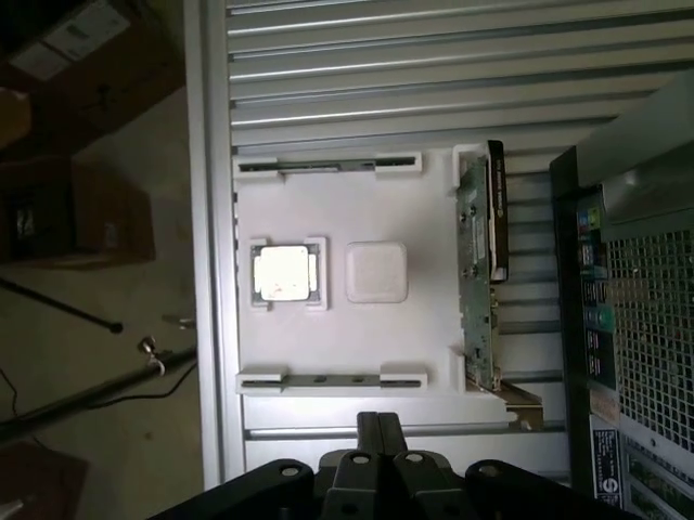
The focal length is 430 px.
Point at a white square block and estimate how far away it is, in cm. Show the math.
Pixel: (376, 264)
Opposite edges: (346, 272), (406, 272)
Span in the image = 406 - 346 = 60 px
True span ≈ 2.8 cm
Depth = focal length · true span / span in the image = 430 · 2.8 / 60 = 20.1 cm
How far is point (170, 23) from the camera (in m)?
1.276
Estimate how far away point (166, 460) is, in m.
1.243
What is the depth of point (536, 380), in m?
0.337
